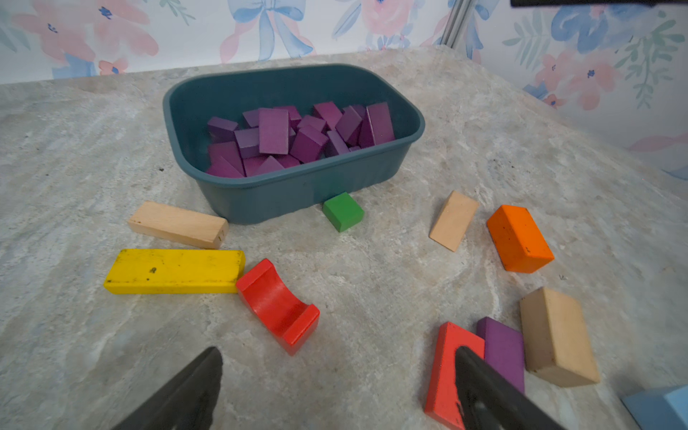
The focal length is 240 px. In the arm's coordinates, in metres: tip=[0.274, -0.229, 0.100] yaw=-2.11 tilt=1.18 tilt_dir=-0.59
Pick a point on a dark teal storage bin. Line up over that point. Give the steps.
Dark teal storage bin: at (249, 200)
Going straight down, the gripper lands at: (324, 388)
Offset right in the picture ≈ -0.068 m
Offset up in the picture ≈ 0.112 m
Picture right, in the arm's axes = (cos(yaw), sin(yaw)) = (cos(-2.11), sin(-2.11)) = (-0.513, -0.858)
Picture up, in the arm's axes = (-sin(yaw), cos(yaw)) = (0.858, -0.513)
Move = offset right × picture right + offset up × picture up = -0.068 × (-0.513, -0.858) + 0.112 × (0.858, -0.513) = (0.131, 0.001) m
Goal = tip + move = (0.274, -0.229) + (0.131, 0.001) = (0.405, -0.228) m
Distance to move = √(0.131² + 0.001²) = 0.131 m
Lined up already (within 0.02 m)? 0.131 ≥ 0.02, so no
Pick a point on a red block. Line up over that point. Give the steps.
Red block: at (290, 318)
Going straight down, the gripper lands at: (324, 388)
Offset right in the picture ≈ -0.027 m
Offset up in the picture ≈ 0.037 m
Picture right, in the arm's axes = (cos(yaw), sin(yaw)) = (cos(-2.11), sin(-2.11)) = (-0.513, -0.858)
Picture up, in the arm's axes = (-sin(yaw), cos(yaw)) = (0.858, -0.513)
Move = offset right × picture right + offset up × picture up = -0.027 × (-0.513, -0.858) + 0.037 × (0.858, -0.513) = (0.046, 0.004) m
Goal = tip + move = (0.274, -0.229) + (0.046, 0.004) = (0.320, -0.225) m
Distance to move = √(0.046² + 0.004²) = 0.046 m
Lined up already (within 0.02 m)? 0.046 ≥ 0.02, so no
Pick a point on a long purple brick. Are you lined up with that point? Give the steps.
Long purple brick: at (505, 356)
Going straight down, the gripper lands at: (324, 388)
Offset right in the picture ≈ 0.130 m
Offset up in the picture ≈ 0.018 m
Picture right, in the arm's axes = (cos(yaw), sin(yaw)) = (cos(-2.11), sin(-2.11)) = (-0.513, -0.858)
Picture up, in the arm's axes = (-sin(yaw), cos(yaw)) = (0.858, -0.513)
Move = offset right × picture right + offset up × picture up = 0.130 × (-0.513, -0.858) + 0.018 × (0.858, -0.513) = (-0.051, -0.121) m
Goal = tip + move = (0.274, -0.229) + (-0.051, -0.121) = (0.223, -0.350) m
Distance to move = √((-0.051)² + (-0.121)²) = 0.131 m
Lined up (within 0.02 m)? 0.131 ≥ 0.02, so no
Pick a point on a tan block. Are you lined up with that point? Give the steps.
Tan block: at (560, 359)
Going straight down, the gripper lands at: (324, 388)
Offset right in the picture ≈ 0.160 m
Offset up in the picture ≈ 0.014 m
Picture right, in the arm's axes = (cos(yaw), sin(yaw)) = (cos(-2.11), sin(-2.11)) = (-0.513, -0.858)
Picture up, in the arm's axes = (-sin(yaw), cos(yaw)) = (0.858, -0.513)
Move = offset right × picture right + offset up × picture up = 0.160 × (-0.513, -0.858) + 0.014 × (0.858, -0.513) = (-0.070, -0.144) m
Goal = tip + move = (0.274, -0.229) + (-0.070, -0.144) = (0.204, -0.373) m
Distance to move = √((-0.070)² + (-0.144)²) = 0.160 m
Lined up (within 0.02 m)? 0.160 ≥ 0.02, so no
